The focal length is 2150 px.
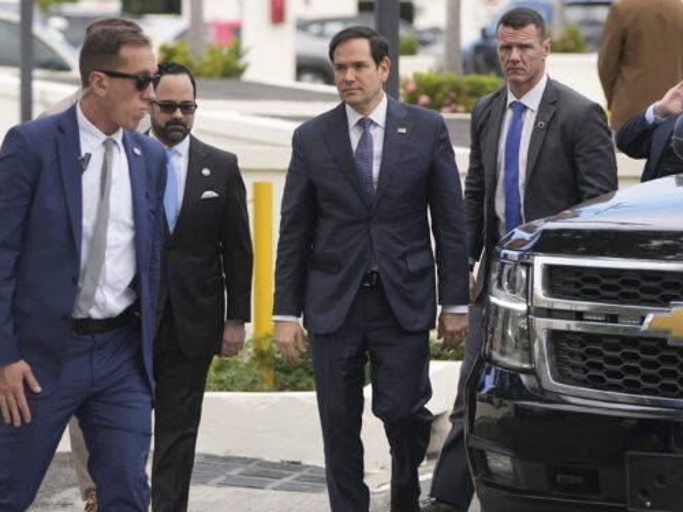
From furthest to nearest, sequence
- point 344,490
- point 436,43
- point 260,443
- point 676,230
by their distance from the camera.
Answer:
point 436,43, point 260,443, point 344,490, point 676,230

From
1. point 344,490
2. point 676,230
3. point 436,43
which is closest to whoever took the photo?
point 676,230

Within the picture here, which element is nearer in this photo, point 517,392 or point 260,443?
point 517,392

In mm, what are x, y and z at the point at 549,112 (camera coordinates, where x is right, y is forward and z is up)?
(816, 8445, 562)

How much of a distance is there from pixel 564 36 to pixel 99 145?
2314cm

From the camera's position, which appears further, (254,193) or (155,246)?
(254,193)

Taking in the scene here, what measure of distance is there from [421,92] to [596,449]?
46.2 feet

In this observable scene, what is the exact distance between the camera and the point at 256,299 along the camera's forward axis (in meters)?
10.7

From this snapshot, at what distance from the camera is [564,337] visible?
6307 mm

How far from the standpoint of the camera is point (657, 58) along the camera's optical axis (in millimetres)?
12845

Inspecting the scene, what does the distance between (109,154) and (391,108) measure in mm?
1758

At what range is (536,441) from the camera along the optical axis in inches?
244

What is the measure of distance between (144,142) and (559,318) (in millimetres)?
1470

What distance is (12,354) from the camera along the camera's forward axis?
6398mm

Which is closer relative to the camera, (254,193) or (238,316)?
(238,316)

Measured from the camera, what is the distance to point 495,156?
8.58 metres

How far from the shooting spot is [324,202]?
8101 millimetres

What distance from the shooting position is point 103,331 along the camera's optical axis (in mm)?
6611

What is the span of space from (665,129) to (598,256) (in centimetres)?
290

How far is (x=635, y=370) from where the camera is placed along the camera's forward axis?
20.2 feet

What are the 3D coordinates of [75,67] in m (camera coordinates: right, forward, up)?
(-3.11, 25.22, 2.21)

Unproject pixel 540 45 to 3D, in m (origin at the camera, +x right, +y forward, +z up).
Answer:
(0.78, 8.52, 0.83)

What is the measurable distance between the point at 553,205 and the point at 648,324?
2.33 m
